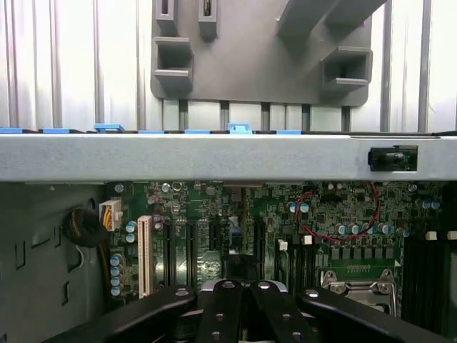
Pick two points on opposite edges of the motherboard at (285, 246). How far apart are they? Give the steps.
Actual size ~ 27.3 cm
Opposite edges: (110, 245), (403, 248)
Size in pixels = sqrt((403 - 110)**2 + (248 - 245)**2) = 293 px
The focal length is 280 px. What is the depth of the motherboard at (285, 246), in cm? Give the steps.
Depth = focal length * actual size / size in pixels = 280 * 27.3 / 293 = 26.1 cm
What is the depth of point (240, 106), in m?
0.27
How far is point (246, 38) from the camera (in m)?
0.26
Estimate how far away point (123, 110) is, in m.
0.27
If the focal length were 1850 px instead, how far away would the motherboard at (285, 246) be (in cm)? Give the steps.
Depth = focal length * actual size / size in pixels = 1850 * 27.3 / 293 = 172.4 cm
